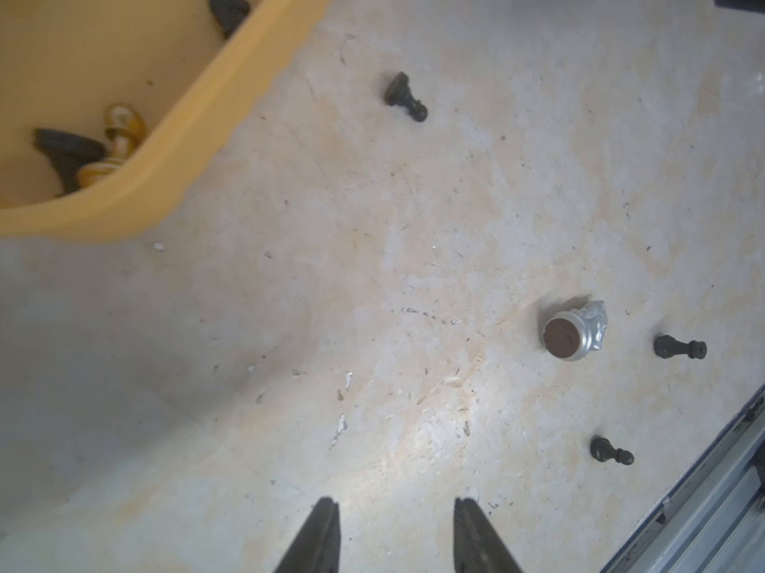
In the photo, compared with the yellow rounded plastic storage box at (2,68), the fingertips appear lower.
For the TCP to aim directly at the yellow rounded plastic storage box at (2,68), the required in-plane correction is 145 mm to the left and 108 mm up.
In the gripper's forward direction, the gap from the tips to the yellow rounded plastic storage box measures 91 mm.
